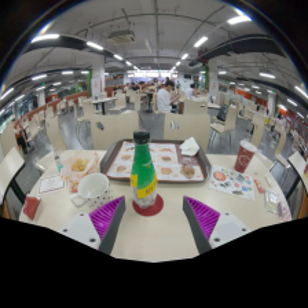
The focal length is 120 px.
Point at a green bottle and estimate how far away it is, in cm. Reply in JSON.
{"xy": [145, 176], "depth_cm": 23.1}
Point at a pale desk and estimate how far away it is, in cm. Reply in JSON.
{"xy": [151, 237], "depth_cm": 23.7}
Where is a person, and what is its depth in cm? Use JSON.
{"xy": [164, 99], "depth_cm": 216.2}
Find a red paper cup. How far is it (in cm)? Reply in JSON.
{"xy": [245, 156], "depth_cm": 38.7}
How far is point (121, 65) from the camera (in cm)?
531.6
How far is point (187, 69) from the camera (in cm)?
566.1
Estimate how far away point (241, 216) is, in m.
0.255
